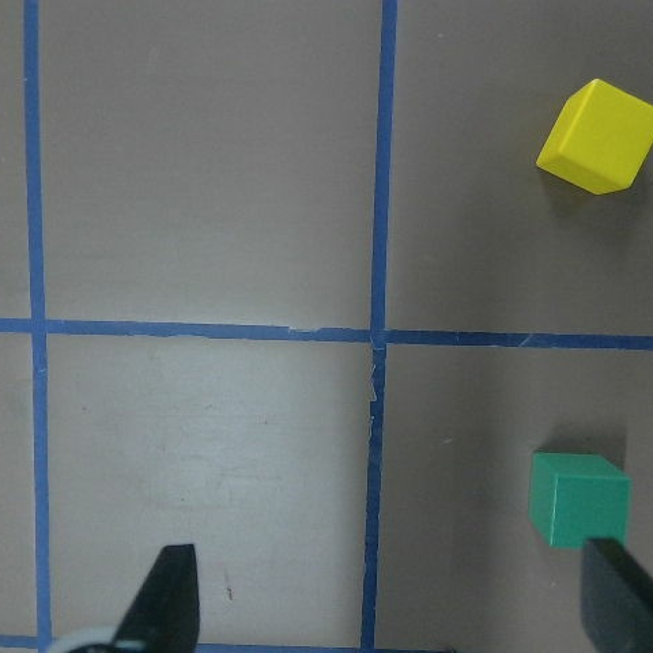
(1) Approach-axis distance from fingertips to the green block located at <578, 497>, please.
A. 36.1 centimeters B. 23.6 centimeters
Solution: B
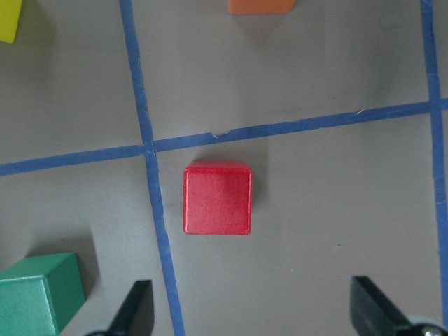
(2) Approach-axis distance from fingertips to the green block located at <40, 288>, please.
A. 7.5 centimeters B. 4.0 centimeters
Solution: A
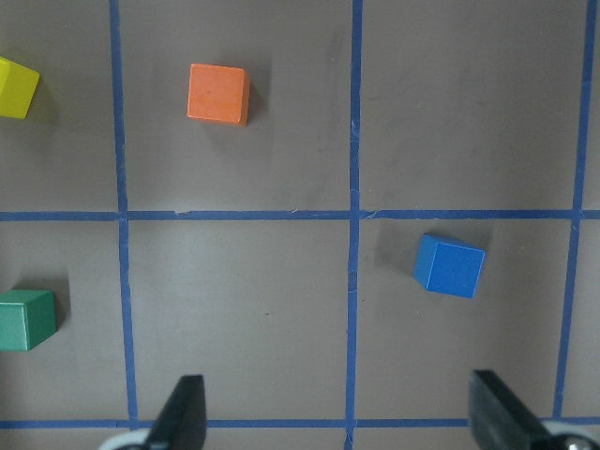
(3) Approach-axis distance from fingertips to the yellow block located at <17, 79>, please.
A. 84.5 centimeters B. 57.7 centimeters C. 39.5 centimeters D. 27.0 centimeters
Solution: D
